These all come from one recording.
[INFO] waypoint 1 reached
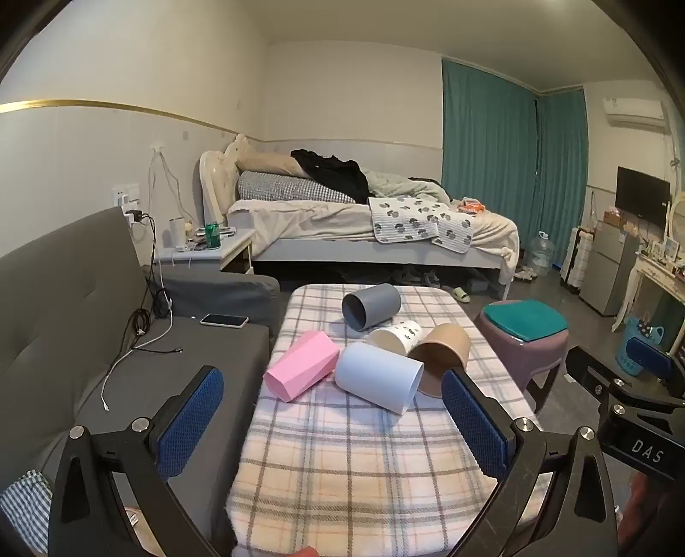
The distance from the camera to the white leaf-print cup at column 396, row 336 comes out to 35.8 centimeters.
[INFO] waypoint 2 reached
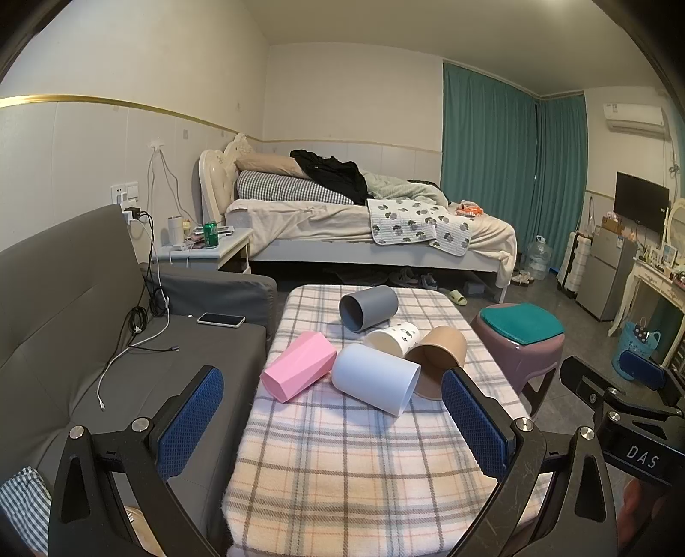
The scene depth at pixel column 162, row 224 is 108.2 centimeters.
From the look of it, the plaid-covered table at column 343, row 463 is 24.6 centimeters from the camera.
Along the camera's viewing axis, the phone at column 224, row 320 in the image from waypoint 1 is 84.9 centimeters out.
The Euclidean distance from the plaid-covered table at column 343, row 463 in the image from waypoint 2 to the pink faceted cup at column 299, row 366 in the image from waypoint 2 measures 13.3 centimeters.
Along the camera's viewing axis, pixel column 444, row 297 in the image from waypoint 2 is 63.6 centimeters out.
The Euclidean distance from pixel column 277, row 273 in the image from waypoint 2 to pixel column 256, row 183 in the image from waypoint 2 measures 65.0 centimeters.
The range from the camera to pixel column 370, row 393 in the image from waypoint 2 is 29.9 centimeters.
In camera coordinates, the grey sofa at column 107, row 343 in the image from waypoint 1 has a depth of 56.2 centimeters.
